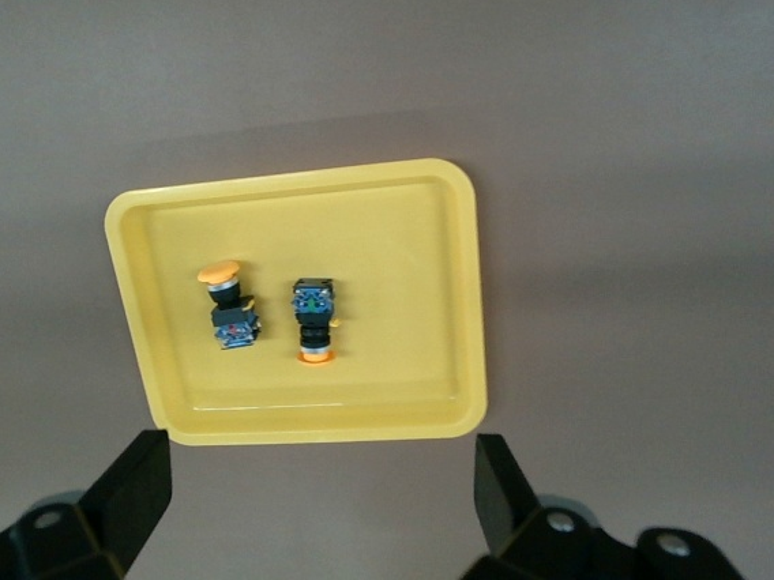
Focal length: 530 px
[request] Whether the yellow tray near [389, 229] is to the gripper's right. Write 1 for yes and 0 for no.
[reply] 1
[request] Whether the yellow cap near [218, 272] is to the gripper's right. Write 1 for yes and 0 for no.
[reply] 0
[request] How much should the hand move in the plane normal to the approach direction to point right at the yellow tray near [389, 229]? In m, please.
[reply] Right: 0.037 meters; up: 0.046 meters
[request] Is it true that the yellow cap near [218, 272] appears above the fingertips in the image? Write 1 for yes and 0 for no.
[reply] 1
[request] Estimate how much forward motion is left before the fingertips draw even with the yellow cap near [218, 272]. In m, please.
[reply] Approx. 0.317 meters
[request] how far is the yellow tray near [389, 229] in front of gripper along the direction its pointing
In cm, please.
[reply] Approx. 32.2 centimeters
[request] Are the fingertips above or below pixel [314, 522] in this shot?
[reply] Above
